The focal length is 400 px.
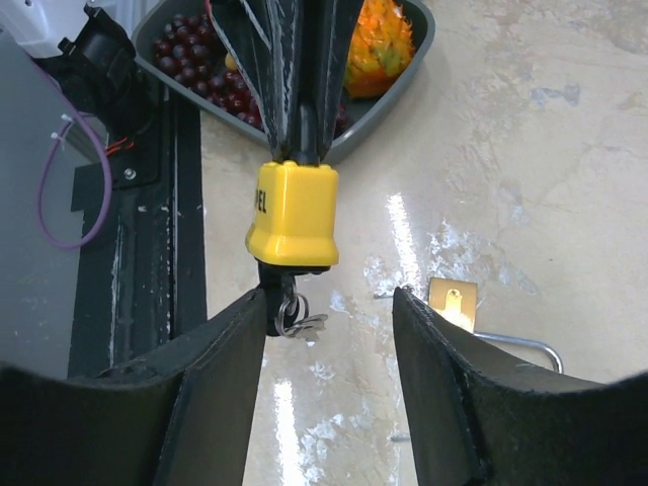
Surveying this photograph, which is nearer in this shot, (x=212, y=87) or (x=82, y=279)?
(x=82, y=279)

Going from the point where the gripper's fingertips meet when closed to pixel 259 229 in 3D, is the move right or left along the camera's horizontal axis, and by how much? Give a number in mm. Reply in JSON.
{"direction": "left", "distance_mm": 25}

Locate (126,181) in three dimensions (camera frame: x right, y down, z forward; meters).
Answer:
(-0.255, -0.083, 0.489)

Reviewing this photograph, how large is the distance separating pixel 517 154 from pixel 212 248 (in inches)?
14.23

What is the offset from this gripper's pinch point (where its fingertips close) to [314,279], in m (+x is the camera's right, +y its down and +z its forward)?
(-0.017, 0.015, 0.274)

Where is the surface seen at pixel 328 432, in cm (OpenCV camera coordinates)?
(-0.3, 17.0, 36.7)

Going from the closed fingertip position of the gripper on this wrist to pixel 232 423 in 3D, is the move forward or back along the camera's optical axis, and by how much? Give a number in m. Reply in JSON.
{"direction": "back", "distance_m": 0.054}

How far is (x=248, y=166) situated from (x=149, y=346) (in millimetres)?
234

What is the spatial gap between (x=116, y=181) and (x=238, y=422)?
0.48m

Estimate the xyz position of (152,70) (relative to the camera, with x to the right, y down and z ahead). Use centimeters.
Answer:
(-22.0, -21.9, 48.3)

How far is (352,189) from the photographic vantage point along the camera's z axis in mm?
456

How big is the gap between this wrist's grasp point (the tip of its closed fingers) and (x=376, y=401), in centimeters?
25.8

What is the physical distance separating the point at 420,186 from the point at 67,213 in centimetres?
43.1

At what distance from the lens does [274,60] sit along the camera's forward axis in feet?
0.43

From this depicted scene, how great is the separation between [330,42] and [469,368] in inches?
4.39

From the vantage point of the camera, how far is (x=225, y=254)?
448 mm

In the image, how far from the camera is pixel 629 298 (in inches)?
14.75

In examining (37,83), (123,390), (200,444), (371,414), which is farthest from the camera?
(37,83)

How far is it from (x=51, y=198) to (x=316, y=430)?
1.428 ft

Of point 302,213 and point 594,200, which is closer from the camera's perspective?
point 302,213

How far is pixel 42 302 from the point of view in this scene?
448 millimetres

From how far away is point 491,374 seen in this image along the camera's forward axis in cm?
7.3

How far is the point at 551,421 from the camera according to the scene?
1.87 inches

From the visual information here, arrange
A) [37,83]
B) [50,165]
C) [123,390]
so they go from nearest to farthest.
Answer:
[123,390]
[50,165]
[37,83]

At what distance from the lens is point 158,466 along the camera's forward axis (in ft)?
0.20

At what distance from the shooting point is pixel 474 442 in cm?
6.6

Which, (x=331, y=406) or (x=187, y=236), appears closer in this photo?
(x=331, y=406)
